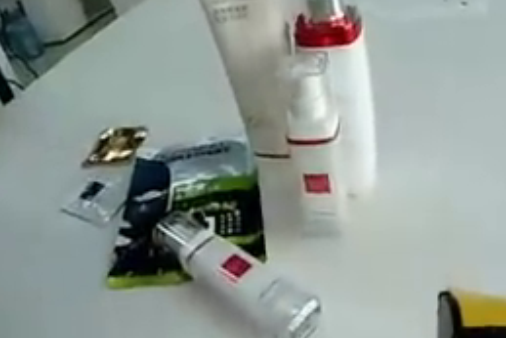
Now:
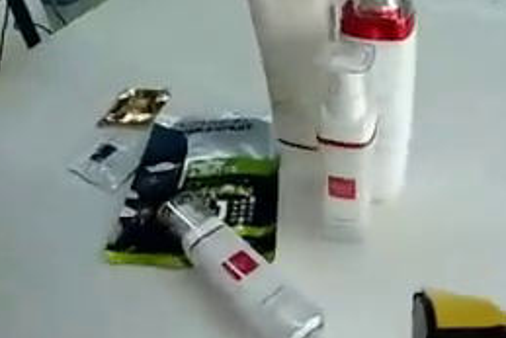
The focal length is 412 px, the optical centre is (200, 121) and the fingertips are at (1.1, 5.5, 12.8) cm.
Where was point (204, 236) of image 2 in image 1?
[197, 249]
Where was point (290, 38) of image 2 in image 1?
[251, 58]
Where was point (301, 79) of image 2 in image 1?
[266, 93]
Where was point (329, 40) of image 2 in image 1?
[286, 54]
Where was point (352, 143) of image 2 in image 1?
[318, 139]
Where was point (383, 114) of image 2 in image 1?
[346, 114]
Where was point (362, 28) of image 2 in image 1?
[314, 38]
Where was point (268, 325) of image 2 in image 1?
[268, 315]
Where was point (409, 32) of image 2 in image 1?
[357, 35]
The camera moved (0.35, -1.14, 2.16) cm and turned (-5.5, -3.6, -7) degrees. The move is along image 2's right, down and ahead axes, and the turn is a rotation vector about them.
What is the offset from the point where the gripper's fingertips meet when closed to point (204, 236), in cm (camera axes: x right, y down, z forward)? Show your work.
In image 1: (197, 249)
Lens distortion: small
With the camera's turn undone = (197, 249) rotated by (5.5, 3.6, 7) degrees = (210, 207)
Shift in y = 207 − 236 = -29 px
Pixels from centre = 207 − 121 = 86 px
Depth = (focal length × move down − pixels from centre × move ahead) ÷ shift = (412 × (-1.14) − 86 × 2.16) ÷ (-29) = (-469.68 − 185.76) ÷ (-29) = -655.44 ÷ (-29) = 22.6 cm
Right of the camera ≈ 0.3 cm
Down from the camera ≈ 6.5 cm
From the fingertips = (right, down, depth) − fingertips = (0.3, 6.5, 22.6) − (1.1, 5.5, 12.8) = (-0.8, 1.0, 9.8) cm
Between the fingers? no
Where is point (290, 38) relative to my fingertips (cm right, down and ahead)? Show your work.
In image 1: (251, 58)
Lens distortion: too large to triangulate
Depth ≈ 22.2 cm
Right of the camera ≈ 5.0 cm
Down from the camera ≈ -4.6 cm
From the fingertips = (right, down, depth) − fingertips = (5.0, -4.6, 22.2) − (1.1, 5.5, 12.8) = (3.9, -10.1, 9.4) cm
Between the fingers? no
